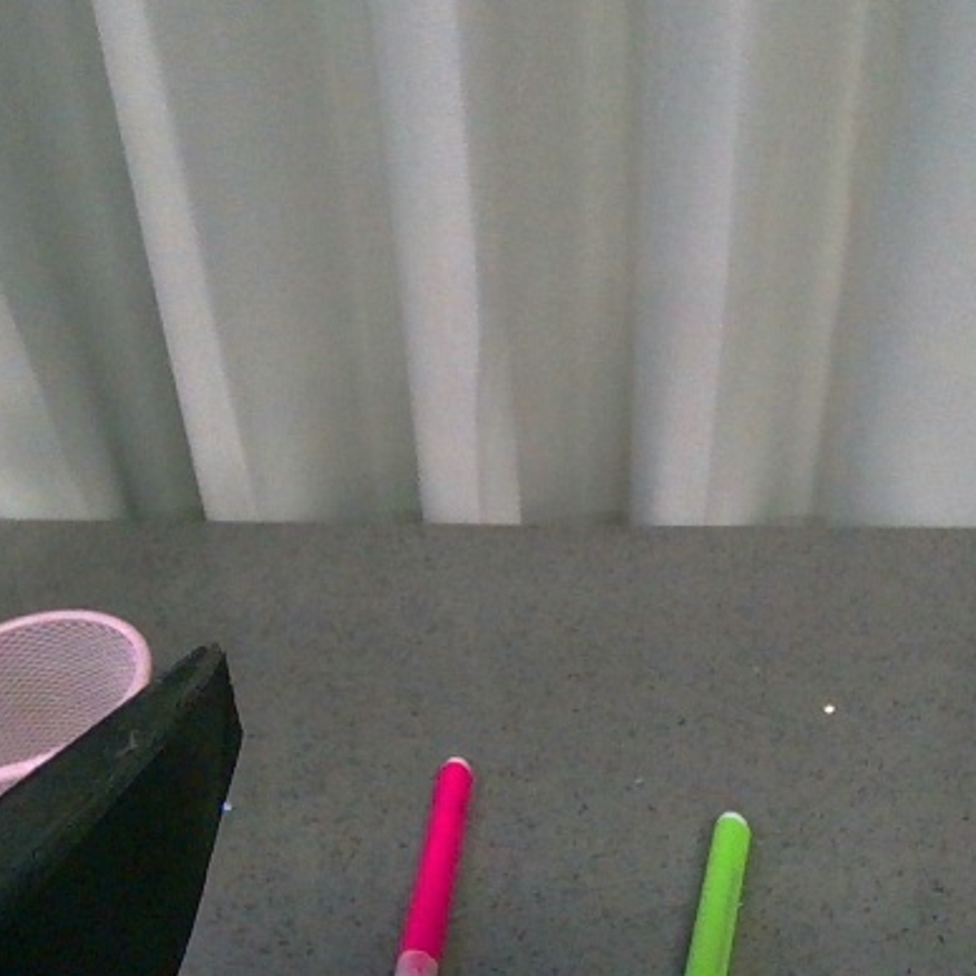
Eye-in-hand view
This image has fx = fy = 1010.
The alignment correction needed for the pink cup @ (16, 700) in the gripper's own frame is 231 mm to the left and 227 mm down.
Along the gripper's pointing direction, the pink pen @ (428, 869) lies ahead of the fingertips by 192 mm.
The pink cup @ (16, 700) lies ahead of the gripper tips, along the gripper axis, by 233 mm.
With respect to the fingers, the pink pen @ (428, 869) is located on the left.
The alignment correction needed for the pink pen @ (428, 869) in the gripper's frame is 57 mm to the left and 278 mm down.
